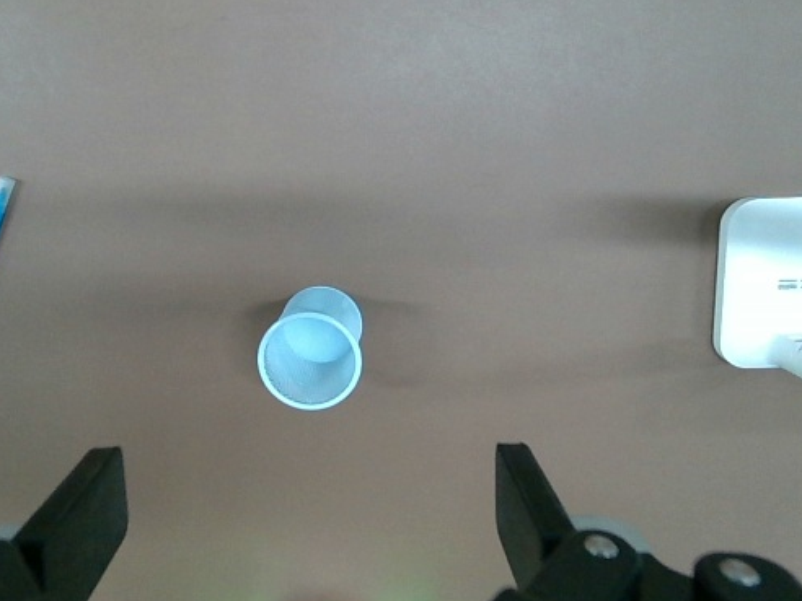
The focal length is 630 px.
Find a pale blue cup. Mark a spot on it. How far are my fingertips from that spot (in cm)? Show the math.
Where the fingertips would meet: pixel (311, 456), depth ≈ 16.4 cm
Pale blue cup: pixel (310, 359), depth ≈ 62.9 cm
Ahead = object depth − fingertip depth = 62.9 − 16.4 = 46.5 cm
Right of the fingertips ≈ -3.1 cm
Down from the fingertips ≈ 7.2 cm
Straight-line distance = √(ahead² + right² + down²) = √(46.5² + (-3.1)² + 7.2²) = 47.2 cm
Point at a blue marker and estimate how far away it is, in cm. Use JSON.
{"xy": [2, 193], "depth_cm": 62.2}
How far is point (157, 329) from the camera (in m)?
0.65
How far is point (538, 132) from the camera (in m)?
0.59
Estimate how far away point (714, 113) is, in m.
0.58
